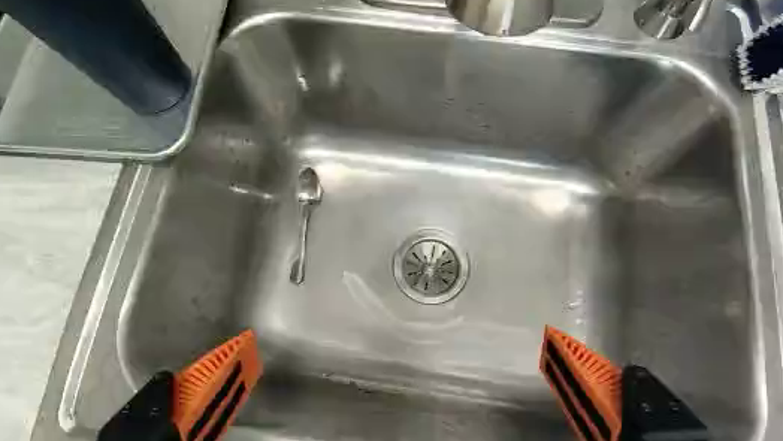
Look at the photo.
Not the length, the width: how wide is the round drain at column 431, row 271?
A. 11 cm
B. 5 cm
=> A.
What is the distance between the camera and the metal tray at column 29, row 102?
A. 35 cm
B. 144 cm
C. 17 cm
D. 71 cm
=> A.
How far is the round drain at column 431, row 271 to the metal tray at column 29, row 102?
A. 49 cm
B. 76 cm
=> A.
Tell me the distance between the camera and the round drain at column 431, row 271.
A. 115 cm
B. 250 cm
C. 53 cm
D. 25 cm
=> C.
